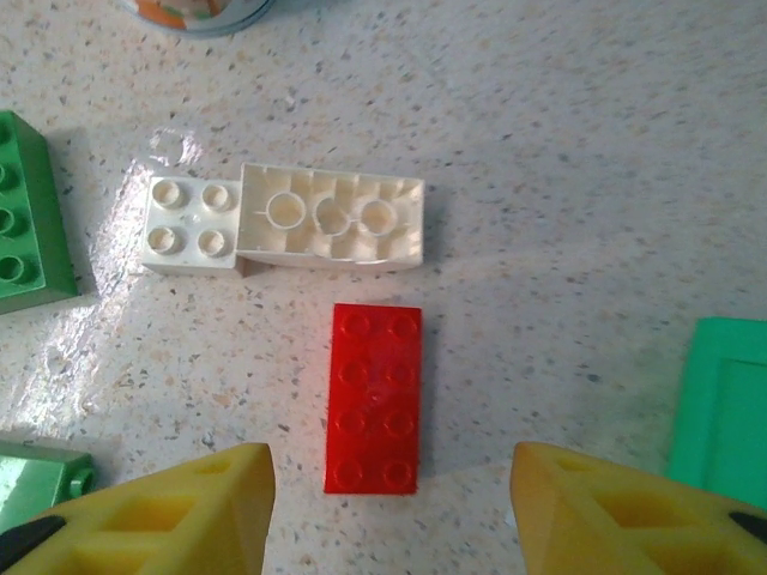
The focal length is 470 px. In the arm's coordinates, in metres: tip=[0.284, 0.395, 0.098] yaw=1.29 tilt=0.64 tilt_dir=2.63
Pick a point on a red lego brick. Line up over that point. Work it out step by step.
Red lego brick: at (374, 406)
Spot straight below the gripper: (358, 427)
Gap right in the picture ≈ 0.005 m
Gap up in the picture ≈ 0.007 m
Picture right, in the arm's axes = (cos(yaw), sin(yaw)) = (cos(1.29), sin(1.29)) = (0.277, 0.961)
Picture up, in the arm's axes = (-sin(yaw), cos(yaw)) = (-0.961, 0.277)
Move = gap right × picture right + gap up × picture up = 0.005 × (0.277, 0.961) + 0.007 × (-0.961, 0.277) = (-0.005, 0.007) m
Goal = tip + move = (0.284, 0.395) + (-0.005, 0.007) = (0.279, 0.402) m
Distance to move = √((-0.005)² + 0.007²) = 0.009 m
Lined up before the move (within 0.02 m)? 0.009 < 0.02, so yes
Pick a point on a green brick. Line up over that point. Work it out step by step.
Green brick: at (41, 478)
Spot straight below the gripper: (358, 427)
Gap right in the picture ≈ -0.099 m
Gap up in the picture ≈ -0.014 m
Picture right, in the arm's axes = (cos(yaw), sin(yaw)) = (cos(1.29), sin(1.29)) = (0.277, 0.961)
Picture up, in the arm's axes = (-sin(yaw), cos(yaw)) = (-0.961, 0.277)
Move = gap right × picture right + gap up × picture up = -0.099 × (0.277, 0.961) + (-0.014) × (-0.961, 0.277) = (-0.014, -0.099) m
Goal = tip + move = (0.284, 0.395) + (-0.014, -0.099) = (0.270, 0.296) m
Distance to move = √((-0.014)² + (-0.099)²) = 0.100 m
Lined up before the move (within 0.02 m)? 0.100 ≥ 0.02, so no
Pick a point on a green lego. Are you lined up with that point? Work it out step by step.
Green lego: at (36, 266)
Spot straight below the gripper: (358, 427)
Gap right in the picture ≈ -0.107 m
Gap up in the picture ≈ 0.052 m
Picture right, in the arm's axes = (cos(yaw), sin(yaw)) = (cos(1.29), sin(1.29)) = (0.277, 0.961)
Picture up, in the arm's axes = (-sin(yaw), cos(yaw)) = (-0.961, 0.277)
Move = gap right × picture right + gap up × picture up = -0.107 × (0.277, 0.961) + 0.052 × (-0.961, 0.277) = (-0.080, -0.088) m
Goal = tip + move = (0.284, 0.395) + (-0.080, -0.088) = (0.204, 0.307) m
Distance to move = √((-0.080)² + (-0.088)²) = 0.119 m
Lined up (within 0.02 m)? 0.119 ≥ 0.02, so no
